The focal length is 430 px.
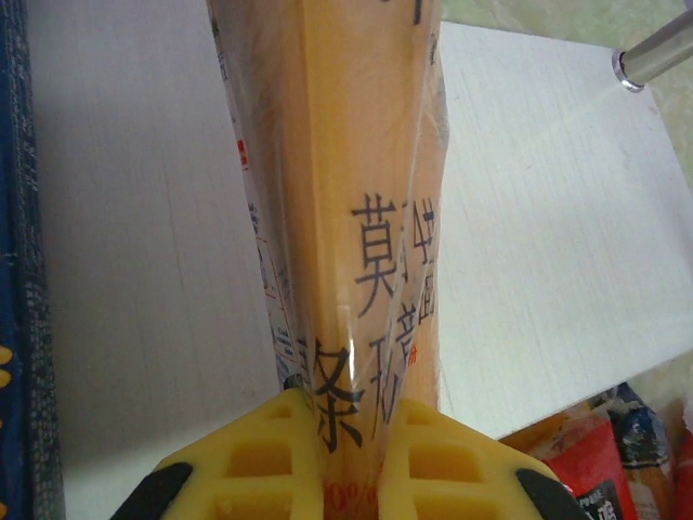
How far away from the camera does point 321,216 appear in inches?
2.49

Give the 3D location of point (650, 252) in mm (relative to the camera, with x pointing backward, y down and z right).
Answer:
(-244, -4, 176)

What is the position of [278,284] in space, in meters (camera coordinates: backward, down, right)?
(-0.073, 0.004, -0.012)

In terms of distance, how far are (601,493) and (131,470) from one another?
7.97 inches

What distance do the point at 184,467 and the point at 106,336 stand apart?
2.95 inches

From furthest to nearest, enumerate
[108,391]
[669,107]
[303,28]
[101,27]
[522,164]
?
[669,107] > [522,164] > [101,27] > [108,391] > [303,28]

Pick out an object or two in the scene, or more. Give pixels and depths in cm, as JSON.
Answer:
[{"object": "dark-blue pasta box", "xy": [16, 271], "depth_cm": 8.8}, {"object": "long yellow-orange bag", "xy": [347, 217], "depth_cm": 6.4}]

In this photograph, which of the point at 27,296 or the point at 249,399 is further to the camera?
the point at 249,399

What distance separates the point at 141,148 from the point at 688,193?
32.6 centimetres

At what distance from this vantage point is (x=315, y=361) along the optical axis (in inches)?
2.58

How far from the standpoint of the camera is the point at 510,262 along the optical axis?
0.195 metres

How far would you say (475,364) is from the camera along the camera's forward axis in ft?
0.568

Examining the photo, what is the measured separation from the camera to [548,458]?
20.0 cm

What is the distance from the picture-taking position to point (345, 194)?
0.209ft

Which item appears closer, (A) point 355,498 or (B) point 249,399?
(A) point 355,498

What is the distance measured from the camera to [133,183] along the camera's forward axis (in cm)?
13.4

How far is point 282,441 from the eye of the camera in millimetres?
70
